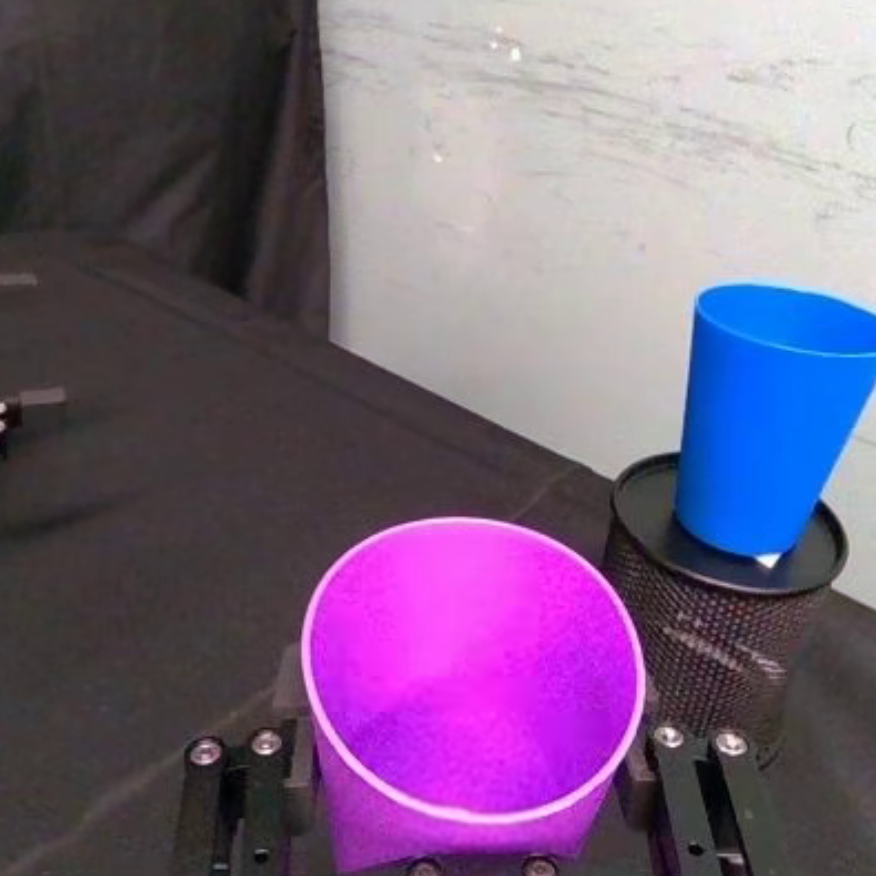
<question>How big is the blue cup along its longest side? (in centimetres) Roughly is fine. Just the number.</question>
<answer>9</answer>
